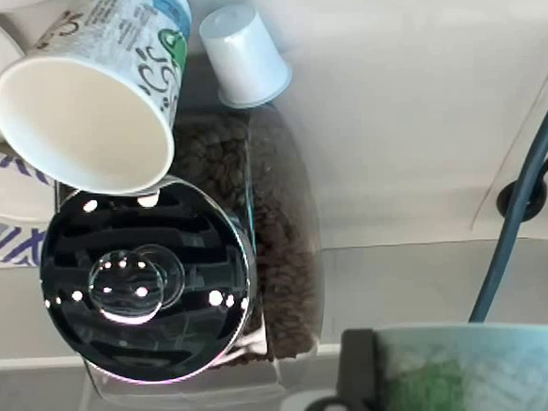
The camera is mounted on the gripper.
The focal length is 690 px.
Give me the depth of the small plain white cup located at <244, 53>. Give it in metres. 0.412 meters
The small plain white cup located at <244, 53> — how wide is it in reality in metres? 0.040 meters
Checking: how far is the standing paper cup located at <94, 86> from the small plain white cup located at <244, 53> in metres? 0.102 meters
